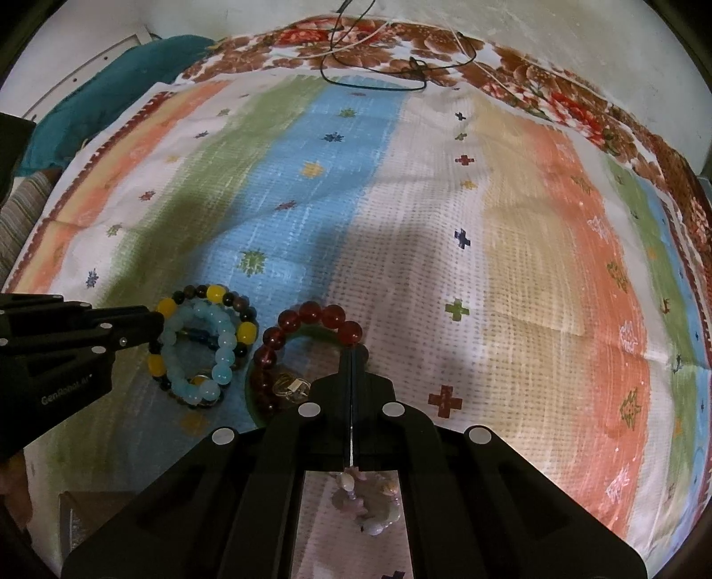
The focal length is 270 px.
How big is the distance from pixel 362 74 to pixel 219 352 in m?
0.484

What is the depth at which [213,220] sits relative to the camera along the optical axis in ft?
0.684

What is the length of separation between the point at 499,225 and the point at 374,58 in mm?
477

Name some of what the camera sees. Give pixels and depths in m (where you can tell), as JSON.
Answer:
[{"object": "dark-and-yellow bead bracelet", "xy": [213, 293]}, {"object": "pale blue bead bracelet", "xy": [218, 351]}, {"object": "dark red bead bracelet", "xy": [311, 314]}, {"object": "striped cloth", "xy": [511, 267], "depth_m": 0.182}, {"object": "black cord", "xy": [378, 75]}, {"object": "floral bedsheet", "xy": [556, 98]}]

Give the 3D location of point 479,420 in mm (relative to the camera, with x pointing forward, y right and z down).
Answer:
(133, 71, 74)

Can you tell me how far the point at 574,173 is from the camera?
0.263 m

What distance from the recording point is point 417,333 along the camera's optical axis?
15.9 cm

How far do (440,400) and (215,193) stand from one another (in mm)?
252

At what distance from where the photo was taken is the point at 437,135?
0.880ft

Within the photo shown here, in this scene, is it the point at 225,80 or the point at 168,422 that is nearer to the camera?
the point at 168,422

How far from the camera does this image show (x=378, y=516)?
0.348 feet

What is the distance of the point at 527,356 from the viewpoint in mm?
149

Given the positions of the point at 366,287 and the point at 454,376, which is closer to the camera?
the point at 454,376

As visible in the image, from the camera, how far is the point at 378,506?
0.109m

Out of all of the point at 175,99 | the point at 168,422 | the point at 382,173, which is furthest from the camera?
the point at 175,99

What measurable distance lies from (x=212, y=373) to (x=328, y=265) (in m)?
0.101

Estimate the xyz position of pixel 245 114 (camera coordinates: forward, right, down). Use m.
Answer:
(0.299, -0.151, -0.243)

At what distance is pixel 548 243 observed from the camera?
19.6 cm
